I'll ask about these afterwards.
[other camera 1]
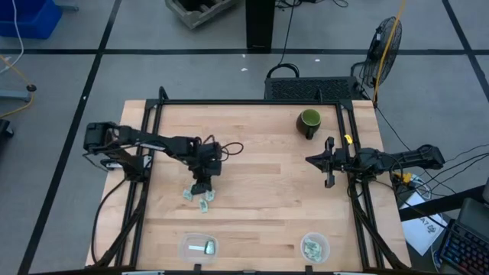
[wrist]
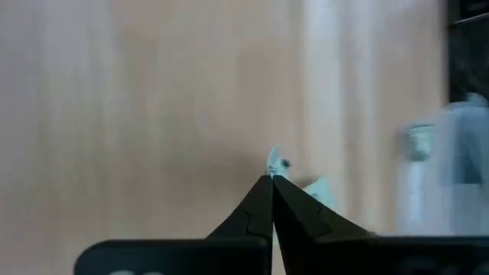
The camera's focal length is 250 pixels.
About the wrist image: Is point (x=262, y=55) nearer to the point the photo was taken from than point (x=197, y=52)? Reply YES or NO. NO
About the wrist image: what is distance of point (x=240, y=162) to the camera 6.1 inches
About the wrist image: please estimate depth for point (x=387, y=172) 9.4 inches
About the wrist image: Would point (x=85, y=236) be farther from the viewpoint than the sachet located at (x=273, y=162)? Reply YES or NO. NO
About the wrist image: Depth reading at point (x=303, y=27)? 7.1 inches
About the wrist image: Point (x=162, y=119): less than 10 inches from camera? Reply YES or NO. YES
